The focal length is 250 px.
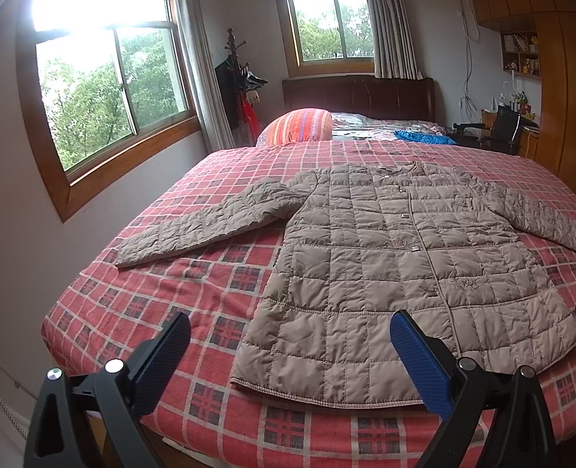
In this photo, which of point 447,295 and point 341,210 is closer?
point 447,295

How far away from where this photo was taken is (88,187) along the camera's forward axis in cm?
103.3

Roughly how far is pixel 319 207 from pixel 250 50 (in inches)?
119.70

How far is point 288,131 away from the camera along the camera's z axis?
162.6cm

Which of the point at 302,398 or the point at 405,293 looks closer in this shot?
the point at 302,398

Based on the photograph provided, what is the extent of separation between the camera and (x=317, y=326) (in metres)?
0.282

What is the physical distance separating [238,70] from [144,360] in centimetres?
270.4

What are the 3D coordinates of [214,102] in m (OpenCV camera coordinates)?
(-0.659, -1.191, 1.951)

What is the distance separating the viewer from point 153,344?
0.080m

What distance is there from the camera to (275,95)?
8.954 ft

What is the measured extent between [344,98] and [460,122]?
1.509 m

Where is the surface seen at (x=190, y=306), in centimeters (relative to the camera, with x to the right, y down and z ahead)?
(-15.2, 11.2, 35.3)

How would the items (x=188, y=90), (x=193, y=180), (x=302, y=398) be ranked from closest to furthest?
(x=302, y=398) < (x=193, y=180) < (x=188, y=90)

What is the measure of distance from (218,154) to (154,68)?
1378 mm

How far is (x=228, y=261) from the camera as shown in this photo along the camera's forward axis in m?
0.423

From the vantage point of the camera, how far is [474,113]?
7.112 ft

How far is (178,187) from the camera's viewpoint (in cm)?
78.0

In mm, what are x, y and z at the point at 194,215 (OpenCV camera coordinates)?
(-224, -46, 566)

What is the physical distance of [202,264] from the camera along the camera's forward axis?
1.398ft

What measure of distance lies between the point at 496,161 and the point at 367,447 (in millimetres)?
973

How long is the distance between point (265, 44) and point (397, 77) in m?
1.624

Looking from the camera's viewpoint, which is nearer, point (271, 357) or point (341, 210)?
point (271, 357)

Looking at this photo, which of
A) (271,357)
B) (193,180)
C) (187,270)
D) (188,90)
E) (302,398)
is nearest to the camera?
(302,398)
